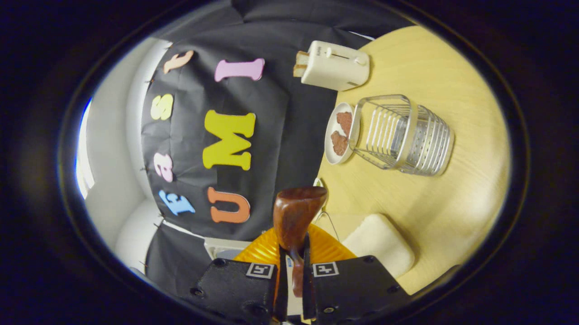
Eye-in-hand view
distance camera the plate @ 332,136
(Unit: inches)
20.8

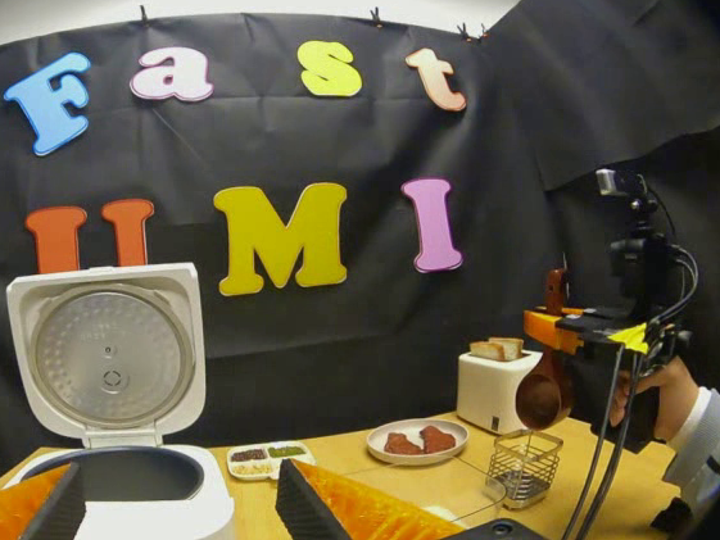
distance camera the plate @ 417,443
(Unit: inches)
30.5

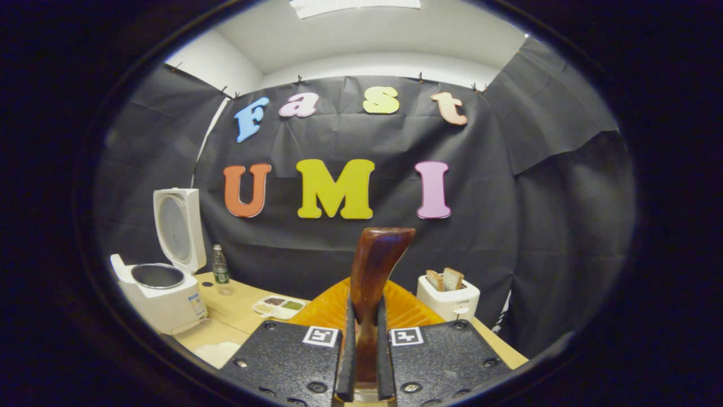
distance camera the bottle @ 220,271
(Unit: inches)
18.4

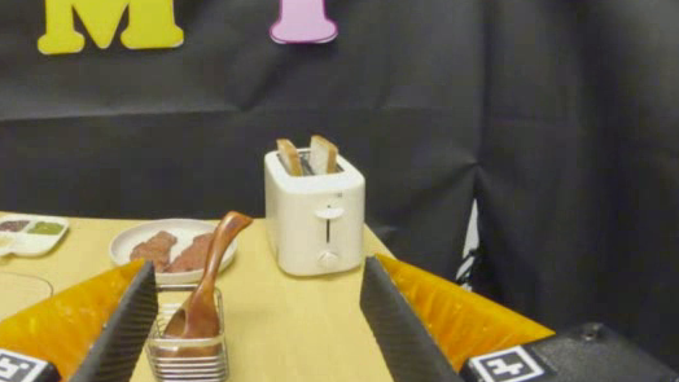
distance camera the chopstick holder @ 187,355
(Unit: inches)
13.6

